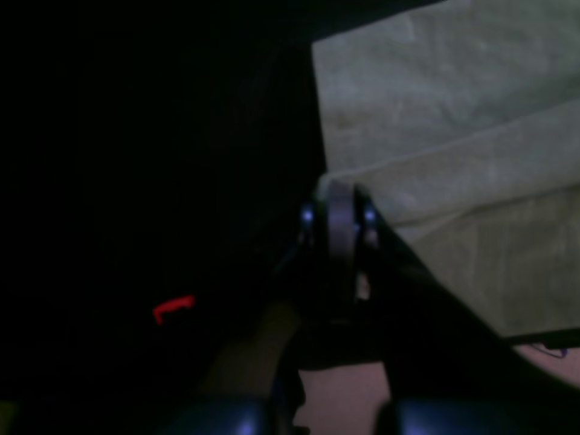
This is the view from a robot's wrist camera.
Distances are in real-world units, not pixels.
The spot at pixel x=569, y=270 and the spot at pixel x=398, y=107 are 0.12 meters apart.
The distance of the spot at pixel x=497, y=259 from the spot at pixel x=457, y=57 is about 0.10 meters.
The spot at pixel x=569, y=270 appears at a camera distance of 0.15 meters.
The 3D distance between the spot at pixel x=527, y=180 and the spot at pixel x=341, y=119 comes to 0.09 meters.
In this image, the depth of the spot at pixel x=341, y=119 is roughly 0.16 meters.
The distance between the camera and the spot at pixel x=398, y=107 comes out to 0.15 meters.
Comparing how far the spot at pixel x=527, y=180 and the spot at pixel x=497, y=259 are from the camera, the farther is the spot at pixel x=497, y=259.
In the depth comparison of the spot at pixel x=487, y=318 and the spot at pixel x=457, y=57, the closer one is the spot at pixel x=457, y=57.
